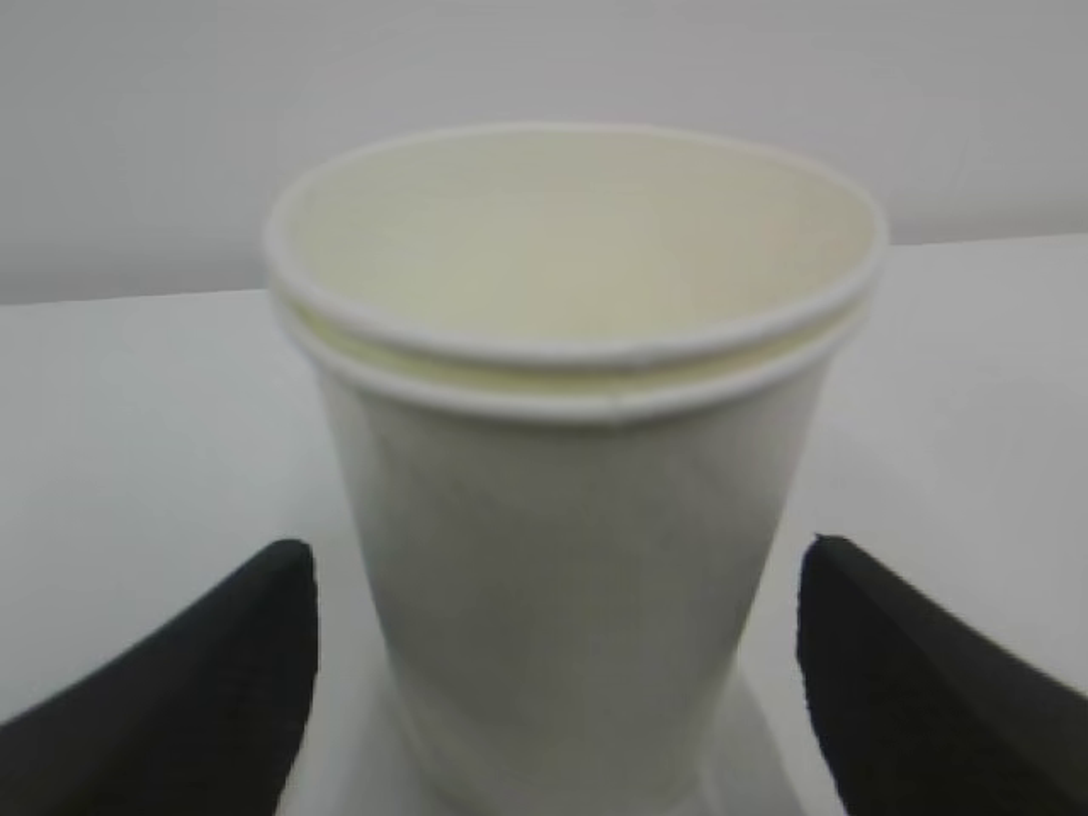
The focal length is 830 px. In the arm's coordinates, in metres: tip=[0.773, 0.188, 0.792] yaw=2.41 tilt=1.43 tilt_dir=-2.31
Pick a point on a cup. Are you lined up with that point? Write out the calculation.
Cup: pixel (546, 594)
Spot straight below the gripper: (548, 722)
Error right in the picture ≈ -0.003 m
Error up in the picture ≈ -0.030 m (measured parallel to the ground, though from here the point appears above the landing spot)
Picture right, in the arm's axes = (cos(yaw), sin(yaw)) = (cos(2.41), sin(2.41)) = (-0.744, 0.668)
Picture up, in the arm's axes = (-sin(yaw), cos(yaw)) = (-0.668, -0.744)
Move = error right · picture right + error up · picture up = -0.003 · (-0.744, 0.668) + (-0.030) · (-0.668, -0.744) = (0.022, 0.020) m
Target = tip + move = (0.773, 0.188) + (0.022, 0.020) = (0.795, 0.208) m
Distance to move = √(0.022² + 0.020²) = 0.030 m
Lined up (within 0.02 m)? 0.030 ≥ 0.02, so no
